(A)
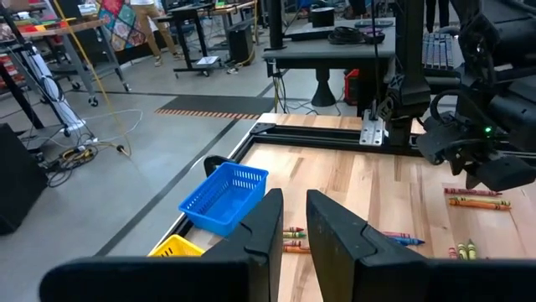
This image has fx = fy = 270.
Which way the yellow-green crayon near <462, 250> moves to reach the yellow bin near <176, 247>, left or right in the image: left.
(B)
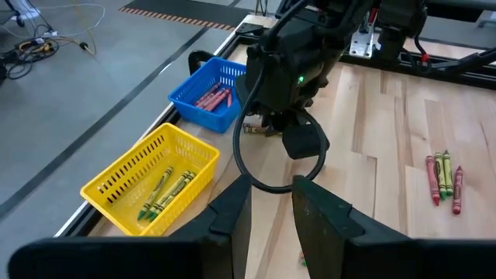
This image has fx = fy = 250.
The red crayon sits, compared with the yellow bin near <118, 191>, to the right in the photo.
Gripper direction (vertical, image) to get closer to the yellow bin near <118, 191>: down.
